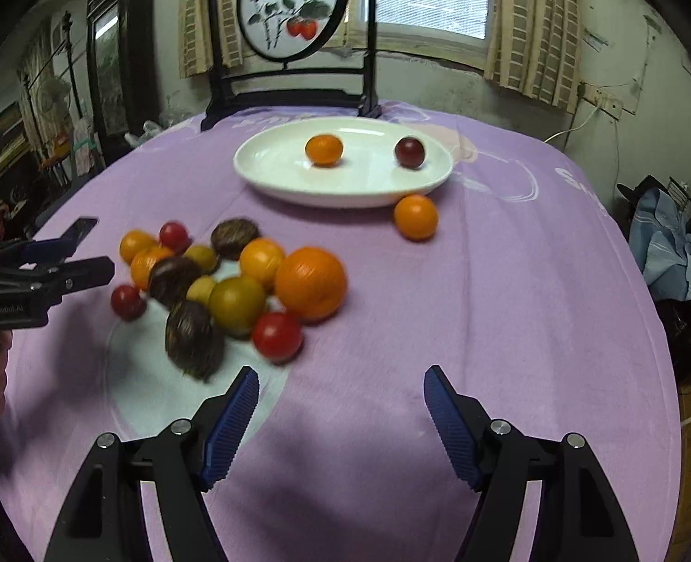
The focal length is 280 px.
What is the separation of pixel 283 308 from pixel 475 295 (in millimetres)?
138

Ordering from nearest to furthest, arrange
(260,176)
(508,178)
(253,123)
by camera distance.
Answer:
(260,176) → (508,178) → (253,123)

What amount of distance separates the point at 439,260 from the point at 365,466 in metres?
0.164

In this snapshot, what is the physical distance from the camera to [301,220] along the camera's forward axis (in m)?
0.256

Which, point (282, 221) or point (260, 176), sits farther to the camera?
point (260, 176)

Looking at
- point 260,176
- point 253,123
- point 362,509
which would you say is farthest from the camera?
point 253,123

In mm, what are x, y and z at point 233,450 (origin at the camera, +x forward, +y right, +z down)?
(75, -36, 55)

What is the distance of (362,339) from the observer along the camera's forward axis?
17.4 centimetres

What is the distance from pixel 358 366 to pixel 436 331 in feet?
0.187

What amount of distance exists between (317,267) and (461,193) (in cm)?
21.4

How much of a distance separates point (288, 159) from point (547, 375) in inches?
14.07

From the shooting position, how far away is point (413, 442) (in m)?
0.129

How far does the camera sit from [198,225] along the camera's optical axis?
0.252 meters

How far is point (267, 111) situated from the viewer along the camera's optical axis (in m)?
0.522

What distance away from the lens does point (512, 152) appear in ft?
1.264

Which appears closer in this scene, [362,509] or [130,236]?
[362,509]

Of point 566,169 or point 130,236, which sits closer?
point 130,236

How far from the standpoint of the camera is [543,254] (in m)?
0.227

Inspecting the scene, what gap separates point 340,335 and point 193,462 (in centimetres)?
12.6

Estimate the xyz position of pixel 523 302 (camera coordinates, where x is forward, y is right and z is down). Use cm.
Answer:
(19.1, 14.0, 1.5)

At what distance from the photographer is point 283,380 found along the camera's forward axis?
0.507 feet

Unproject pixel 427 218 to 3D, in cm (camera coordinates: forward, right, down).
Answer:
(22.3, 6.7, -5.2)

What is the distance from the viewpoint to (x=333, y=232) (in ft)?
0.804
